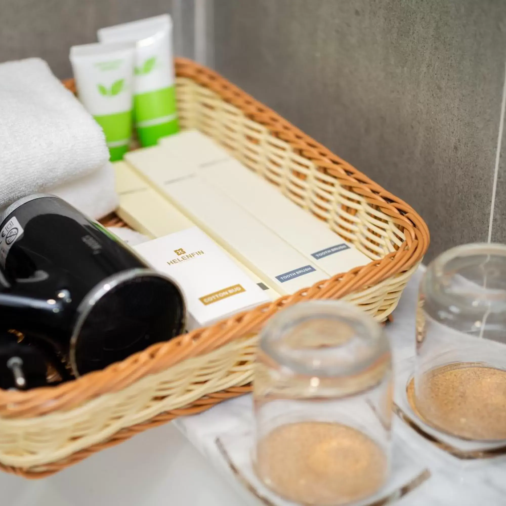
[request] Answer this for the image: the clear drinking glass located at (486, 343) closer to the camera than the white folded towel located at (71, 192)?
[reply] yes
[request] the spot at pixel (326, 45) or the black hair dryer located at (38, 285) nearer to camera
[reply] the black hair dryer located at (38, 285)
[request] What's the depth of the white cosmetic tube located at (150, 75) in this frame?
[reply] roughly 33.6in
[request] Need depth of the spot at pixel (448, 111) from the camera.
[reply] roughly 28.7in
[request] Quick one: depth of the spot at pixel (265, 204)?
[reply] roughly 30.7in
